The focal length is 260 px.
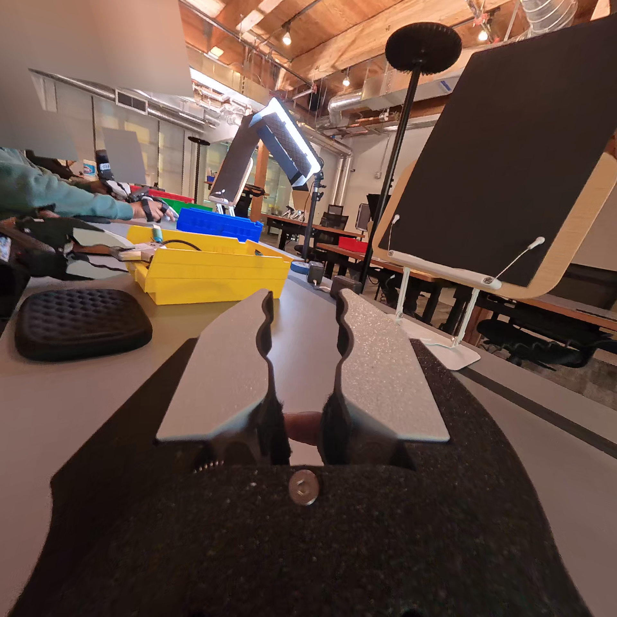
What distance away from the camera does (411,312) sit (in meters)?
2.614

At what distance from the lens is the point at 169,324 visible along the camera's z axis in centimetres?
39.5

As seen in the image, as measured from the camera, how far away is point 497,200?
44.5 cm

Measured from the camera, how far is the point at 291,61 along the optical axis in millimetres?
4549

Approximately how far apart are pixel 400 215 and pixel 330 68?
4.760 metres

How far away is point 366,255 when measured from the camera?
1.804 m

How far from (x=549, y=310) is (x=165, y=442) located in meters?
1.936

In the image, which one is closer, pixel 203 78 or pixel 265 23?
pixel 265 23

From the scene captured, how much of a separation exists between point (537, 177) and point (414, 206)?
19.6 cm

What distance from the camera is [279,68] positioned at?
468.8 cm

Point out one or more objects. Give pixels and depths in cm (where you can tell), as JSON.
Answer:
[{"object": "switch", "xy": [149, 251]}, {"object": "small black adapter", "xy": [315, 270], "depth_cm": 82.6}, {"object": "white stand", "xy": [443, 269], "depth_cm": 47.6}, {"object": "grey table", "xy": [300, 350], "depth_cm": 40.3}, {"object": "blue bin", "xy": [220, 223], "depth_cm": 93.0}, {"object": "black pole stand", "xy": [388, 184]}]

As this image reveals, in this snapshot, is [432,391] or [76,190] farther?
[76,190]

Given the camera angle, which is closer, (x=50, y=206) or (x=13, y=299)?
(x=13, y=299)

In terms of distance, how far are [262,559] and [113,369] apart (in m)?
0.314

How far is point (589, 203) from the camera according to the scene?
1.213 ft

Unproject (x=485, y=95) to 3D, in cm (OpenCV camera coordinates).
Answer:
(34.1, -41.1, 50.0)

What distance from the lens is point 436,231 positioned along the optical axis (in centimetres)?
50.5

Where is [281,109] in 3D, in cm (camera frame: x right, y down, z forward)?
(-9.0, -67.7, 87.9)
